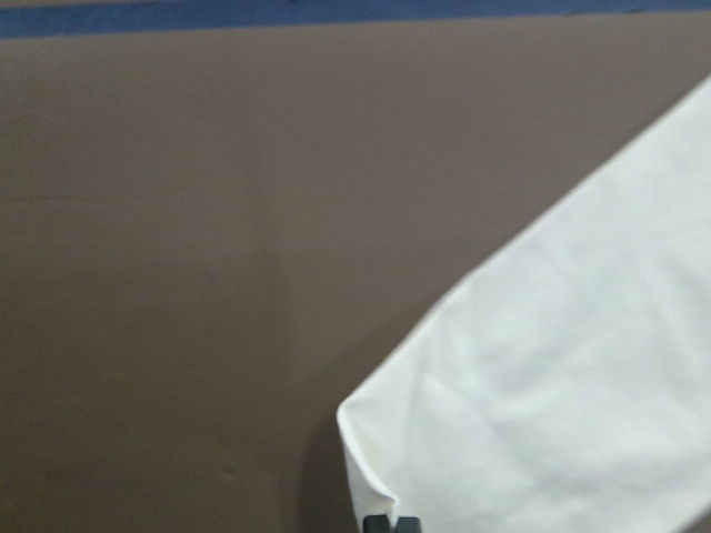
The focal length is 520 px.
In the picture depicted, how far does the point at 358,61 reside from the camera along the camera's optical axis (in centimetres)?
20.0

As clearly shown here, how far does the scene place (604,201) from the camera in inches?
8.41

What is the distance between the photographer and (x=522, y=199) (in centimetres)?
20.9

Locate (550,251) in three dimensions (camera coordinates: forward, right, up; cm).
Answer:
(21.2, 8.0, 0.7)

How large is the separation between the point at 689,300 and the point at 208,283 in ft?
0.652

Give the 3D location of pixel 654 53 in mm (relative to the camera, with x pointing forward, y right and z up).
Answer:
(212, 123, 89)

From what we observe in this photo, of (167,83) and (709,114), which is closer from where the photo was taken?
(167,83)

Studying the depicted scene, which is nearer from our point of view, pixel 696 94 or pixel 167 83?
pixel 167 83

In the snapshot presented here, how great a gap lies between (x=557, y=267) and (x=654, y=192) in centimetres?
5.2

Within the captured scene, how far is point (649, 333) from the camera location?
0.217 metres

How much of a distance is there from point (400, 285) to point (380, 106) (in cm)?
7.1

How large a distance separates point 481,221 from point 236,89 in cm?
10.9

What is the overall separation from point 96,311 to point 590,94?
0.213m

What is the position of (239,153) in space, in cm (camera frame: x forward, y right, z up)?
(19.8, -4.5, 4.4)

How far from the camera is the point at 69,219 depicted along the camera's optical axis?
195 mm

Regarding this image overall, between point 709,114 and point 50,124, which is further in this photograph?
point 709,114

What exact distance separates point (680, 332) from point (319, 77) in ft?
0.600

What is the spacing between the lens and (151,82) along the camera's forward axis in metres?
0.194

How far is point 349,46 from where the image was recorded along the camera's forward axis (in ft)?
0.657

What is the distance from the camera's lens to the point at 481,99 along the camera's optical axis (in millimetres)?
205

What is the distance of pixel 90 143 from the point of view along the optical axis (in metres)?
0.194
